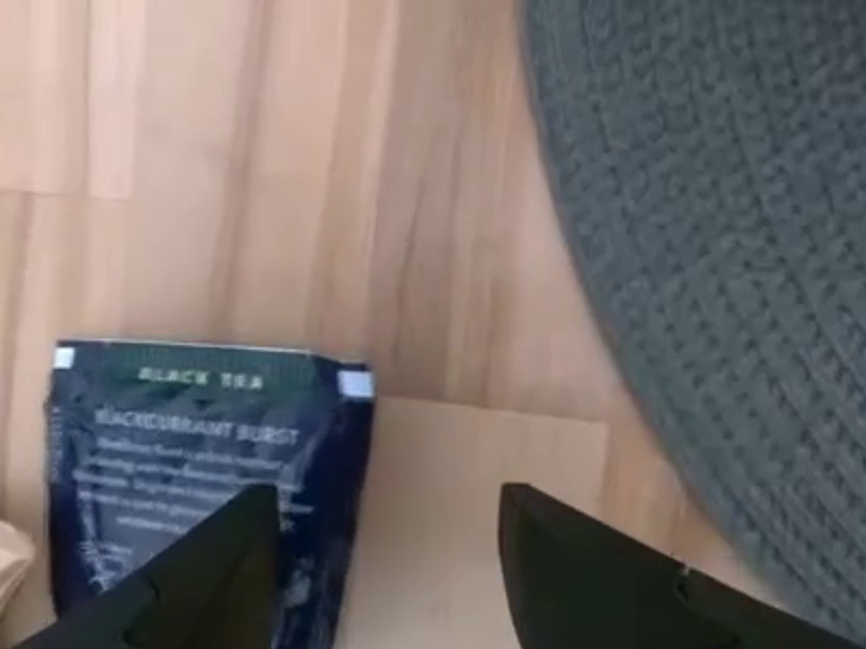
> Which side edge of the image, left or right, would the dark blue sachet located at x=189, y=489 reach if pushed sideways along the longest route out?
right
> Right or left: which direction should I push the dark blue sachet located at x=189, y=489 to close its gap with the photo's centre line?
right
